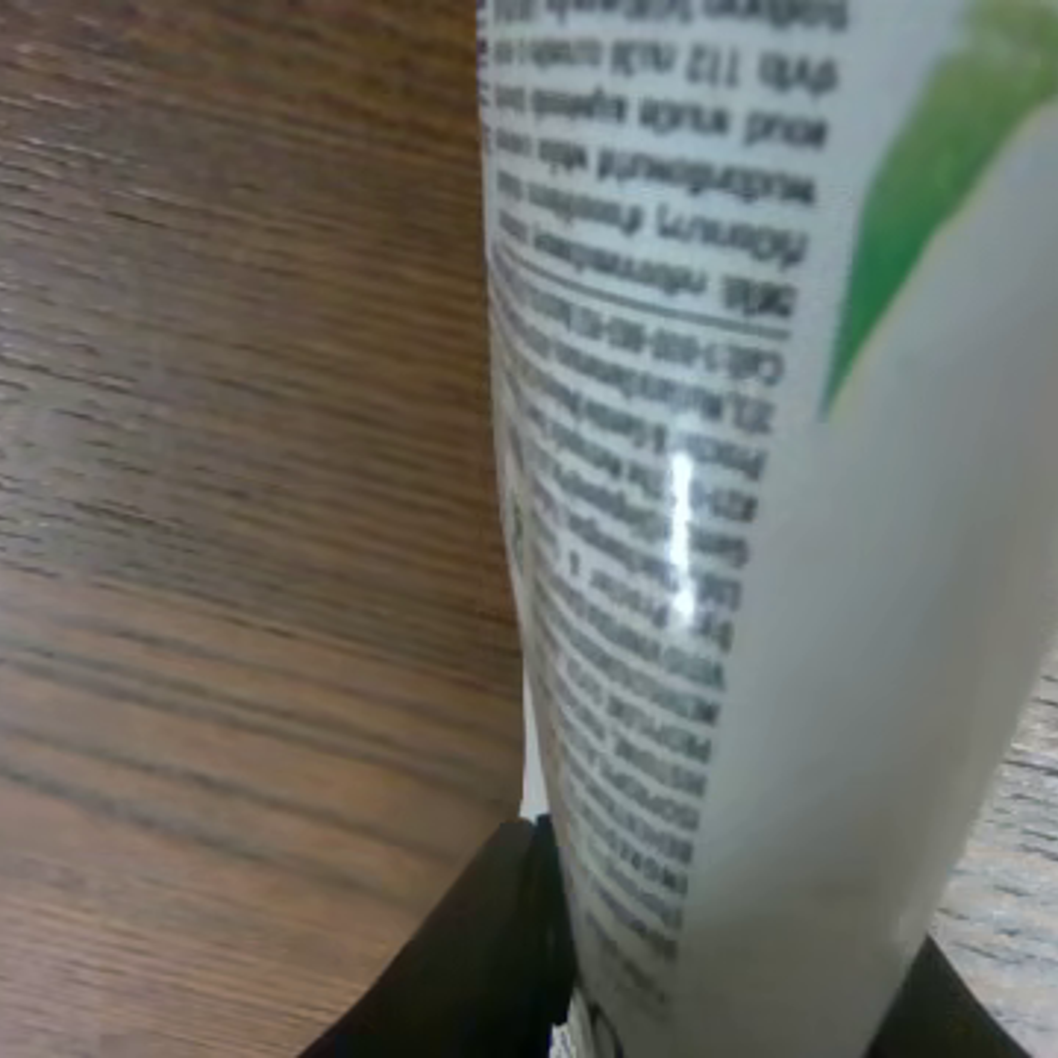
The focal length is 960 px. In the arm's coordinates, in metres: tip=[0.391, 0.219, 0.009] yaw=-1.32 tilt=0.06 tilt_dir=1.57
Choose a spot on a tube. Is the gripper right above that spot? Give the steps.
Tube: pixel (786, 671)
Spot straight below the gripper: (663, 761)
Error right in the picture ≈ 0.009 m
Error up in the picture ≈ 0.036 m
Picture right, in the arm's axes = (cos(yaw), sin(yaw)) = (cos(-1.32), sin(-1.32)) = (0.248, -0.969)
Picture up, in the arm's axes = (-sin(yaw), cos(yaw)) = (0.969, 0.248)
Move = error right · picture right + error up · picture up = 0.009 · (0.248, -0.969) + 0.036 · (0.969, 0.248) = (0.037, 0.000) m
Goal = tip + move = (0.391, 0.219) + (0.037, 0.000) = (0.428, 0.219) m
Length of the move = √(0.037² + 0.000²) = 0.037 m
Lined up (within 0.02 m)? 0.037 ≥ 0.02, so no
